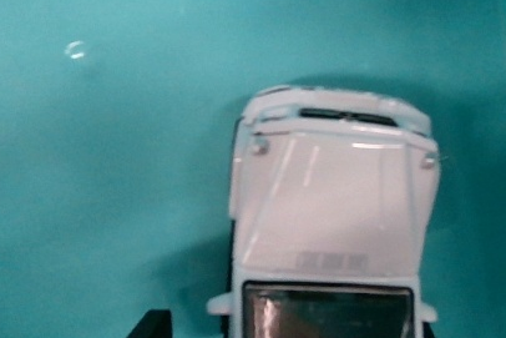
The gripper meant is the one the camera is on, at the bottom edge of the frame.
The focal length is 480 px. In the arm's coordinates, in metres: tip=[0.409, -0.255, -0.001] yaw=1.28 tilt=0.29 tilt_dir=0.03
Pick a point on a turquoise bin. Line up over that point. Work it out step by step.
Turquoise bin: pixel (110, 3)
Going straight down, the gripper lands at: (289, 319)
Gap right in the image ≈ -0.042 m
Gap up in the image ≈ 0.108 m
Image right, in the arm's axes = (cos(yaw), sin(yaw)) = (cos(1.28), sin(1.28)) = (0.287, 0.958)
Image up, in the arm's axes = (-sin(yaw), cos(yaw)) = (-0.958, 0.287)
Move = gap right · image right + gap up · image up = -0.042 · (0.287, 0.958) + 0.108 · (-0.958, 0.287) = (-0.116, -0.009) m
Goal = tip + move = (0.409, -0.255) + (-0.116, -0.009) = (0.293, -0.264) m
Length of the move = √((-0.116)² + (-0.009)²) = 0.116 m
Already lined up (within 0.02 m)? 0.116 ≥ 0.02, so no
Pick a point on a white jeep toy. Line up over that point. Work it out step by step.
White jeep toy: pixel (334, 181)
Going straight down, the gripper lands at: (289, 319)
Gap right in the image ≈ 0.011 m
Gap up in the image ≈ 0.071 m
Image right, in the arm's axes = (cos(yaw), sin(yaw)) = (cos(1.28), sin(1.28)) = (0.287, 0.958)
Image up, in the arm's axes = (-sin(yaw), cos(yaw)) = (-0.958, 0.287)
Move = gap right · image right + gap up · image up = 0.011 · (0.287, 0.958) + 0.071 · (-0.958, 0.287) = (-0.065, 0.031) m
Goal = tip + move = (0.409, -0.255) + (-0.065, 0.031) = (0.344, -0.224) m
Length of the move = √((-0.065)² + 0.031²) = 0.072 m
Already lined up (within 0.02 m)? 0.072 ≥ 0.02, so no
